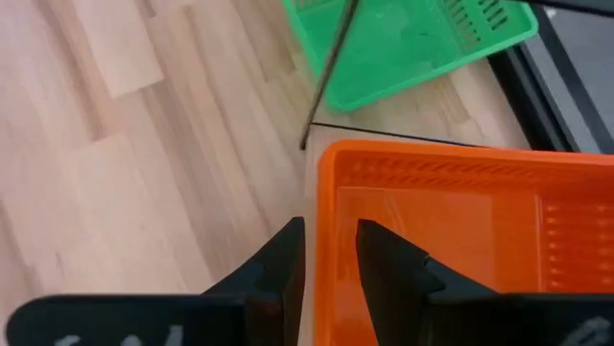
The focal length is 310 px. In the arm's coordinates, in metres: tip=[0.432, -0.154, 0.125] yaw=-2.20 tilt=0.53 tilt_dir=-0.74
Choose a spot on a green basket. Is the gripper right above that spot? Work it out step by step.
Green basket: pixel (414, 37)
Going straight down, the gripper lands at: (335, 227)
Offset right in the picture ≈ 0.090 m
Offset up in the picture ≈ 0.158 m
Picture right, in the arm's axes = (cos(yaw), sin(yaw)) = (cos(-2.20), sin(-2.20)) = (-0.589, -0.808)
Picture up, in the arm's axes = (-sin(yaw), cos(yaw)) = (0.808, -0.589)
Move = offset right * picture right + offset up * picture up = 0.090 * (-0.589, -0.808) + 0.158 * (0.808, -0.589) = (0.075, -0.166) m
Target = tip + move = (0.432, -0.154) + (0.075, -0.166) = (0.507, -0.320) m
Length of the move = sqrt(0.075^2 + (-0.166)^2) = 0.182 m
Lined up (within 0.02 m)? 0.182 >= 0.02, so no
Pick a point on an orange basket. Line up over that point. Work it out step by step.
Orange basket: pixel (506, 210)
Going straight down, the gripper lands at: (335, 227)
Offset right in the picture ≈ 0.117 m
Offset up in the picture ≈ 0.011 m
Picture right, in the arm's axes = (cos(yaw), sin(yaw)) = (cos(-2.20), sin(-2.20)) = (-0.589, -0.808)
Picture up, in the arm's axes = (-sin(yaw), cos(yaw)) = (0.808, -0.589)
Move = offset right * picture right + offset up * picture up = 0.117 * (-0.589, -0.808) + 0.011 * (0.808, -0.589) = (-0.060, -0.101) m
Target = tip + move = (0.432, -0.154) + (-0.060, -0.101) = (0.372, -0.255) m
Length of the move = sqrt((-0.060)^2 + (-0.101)^2) = 0.117 m
Lined up before the move (within 0.02 m)? 0.117 >= 0.02, so no
